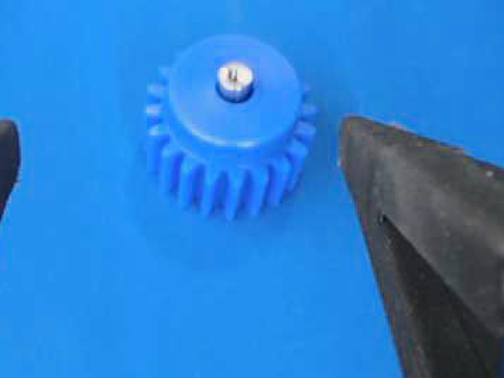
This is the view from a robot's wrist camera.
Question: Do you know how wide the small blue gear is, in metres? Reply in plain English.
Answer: The physical width of the small blue gear comes out to 0.06 meters.

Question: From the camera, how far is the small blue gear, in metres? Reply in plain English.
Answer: From the lens, the small blue gear is about 0.33 meters away.

